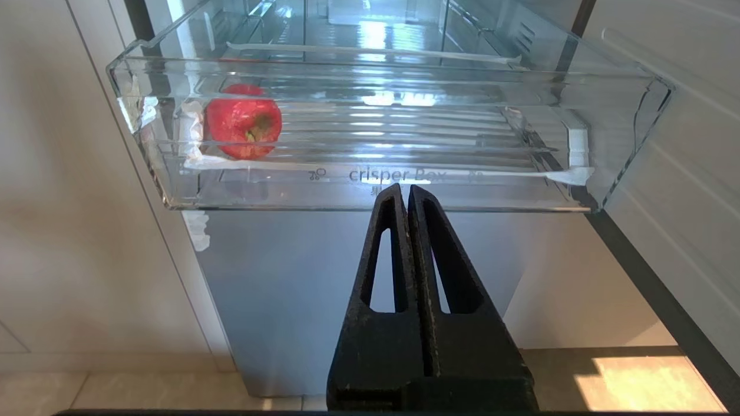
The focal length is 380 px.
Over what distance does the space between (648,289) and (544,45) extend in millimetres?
371

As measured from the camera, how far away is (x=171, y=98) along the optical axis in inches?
12.35

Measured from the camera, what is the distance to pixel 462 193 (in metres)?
0.391

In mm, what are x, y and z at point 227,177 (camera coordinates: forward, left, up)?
(369, 139, 30)

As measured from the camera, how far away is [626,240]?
0.397 m

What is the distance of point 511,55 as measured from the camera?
62.0 centimetres

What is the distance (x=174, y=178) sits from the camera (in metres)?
0.362

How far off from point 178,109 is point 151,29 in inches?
10.42

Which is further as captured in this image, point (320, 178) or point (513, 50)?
point (513, 50)

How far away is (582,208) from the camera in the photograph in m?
0.429

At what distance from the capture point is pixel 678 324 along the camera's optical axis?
0.334m

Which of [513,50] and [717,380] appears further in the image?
[513,50]

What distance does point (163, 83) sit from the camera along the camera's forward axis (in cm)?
30.6

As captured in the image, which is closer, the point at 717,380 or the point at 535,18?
the point at 717,380

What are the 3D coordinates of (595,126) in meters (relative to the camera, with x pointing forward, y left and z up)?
(0.372, -0.224, 0.081)

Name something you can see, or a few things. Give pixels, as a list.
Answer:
- clear fridge drawer (373, 194)

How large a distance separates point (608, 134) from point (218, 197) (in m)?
0.397

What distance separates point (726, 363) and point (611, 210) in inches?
6.96
